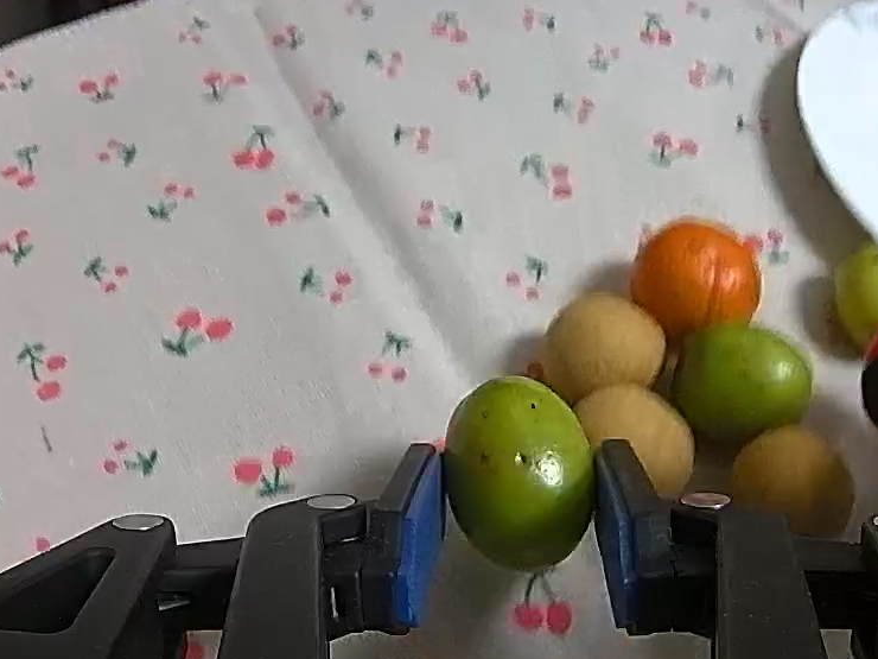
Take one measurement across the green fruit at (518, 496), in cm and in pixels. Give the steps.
Physical size ≈ 3.4 cm
Edge pixels: (518, 376), (518, 570)
Apparent size = 570 - 376 = 194 px
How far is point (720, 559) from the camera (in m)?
0.091
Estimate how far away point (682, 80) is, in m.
0.307
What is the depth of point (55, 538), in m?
0.171
